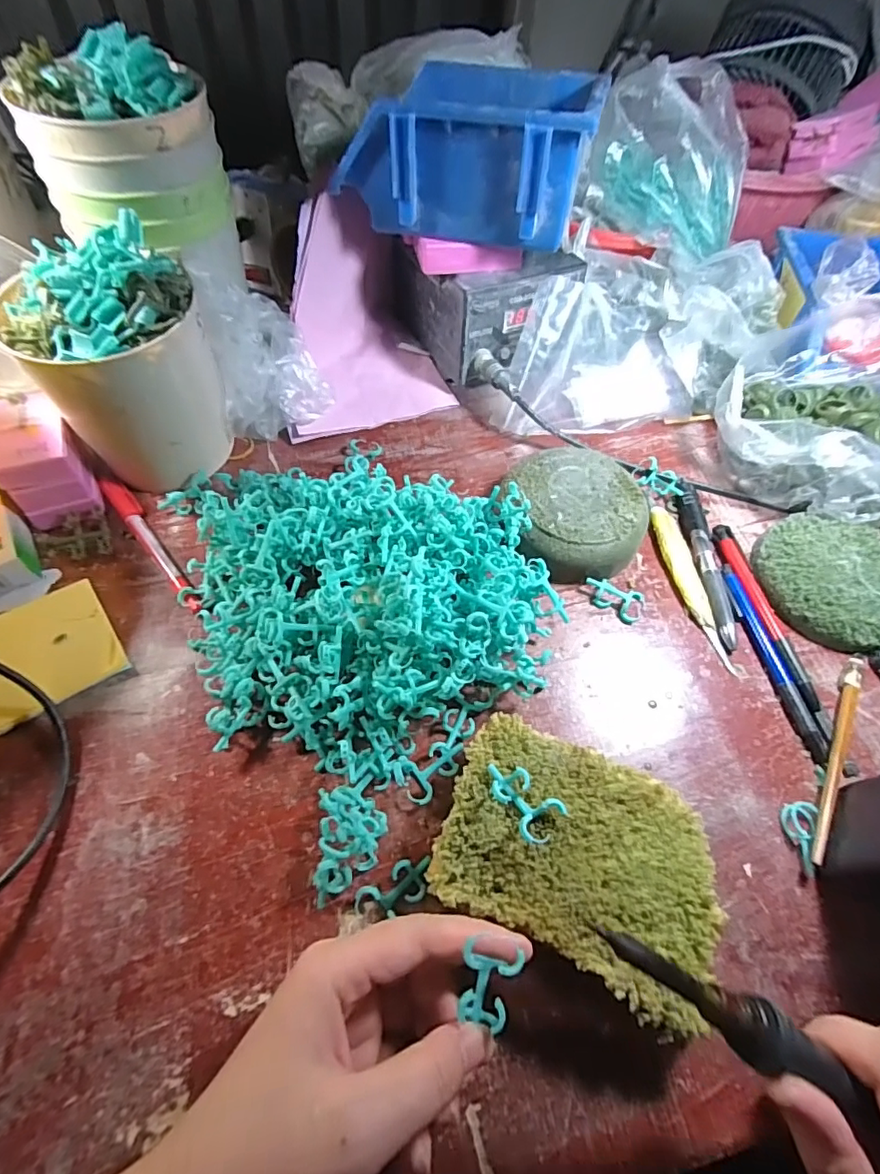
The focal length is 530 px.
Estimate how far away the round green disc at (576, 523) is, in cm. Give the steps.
Opposite edges: (504, 480), (636, 481)
Real size parallel to the image plane ≈ 9.4 cm
Size in the image = sqrt((636 - 504)^2 + (481 - 480)^2) = 132 px
Distance = focal length * real size / size in the image = 530 * 9.4 / 132 = 37.7 cm
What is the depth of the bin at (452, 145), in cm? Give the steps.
Opposite edges: (340, 159), (585, 159)
Real size parallel to the image plane ≈ 18.0 cm
Size in the image = 585 - 340 = 245 px
Distance = focal length * real size / size in the image = 530 * 18.0 / 245 = 38.9 cm
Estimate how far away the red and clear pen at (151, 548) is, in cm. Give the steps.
Opposite edges: (105, 477), (201, 610)
Real size parallel to the image plane ≈ 11.3 cm
Size in the image = sqrt((201 - 105)^2 + (610 - 477)^2) = 164 px
Distance = focal length * real size / size in the image = 530 * 11.3 / 164 = 36.5 cm
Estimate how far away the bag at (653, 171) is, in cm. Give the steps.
Opposite edges: (697, 58), (651, 242)
Real size parallel to the image plane ≈ 16.9 cm
Size in the image = sqrt((697 - 651)^2 + (242 - 58)^2) = 190 px
Distance = focal length * real size / size in the image = 530 * 16.9 / 190 = 47.1 cm
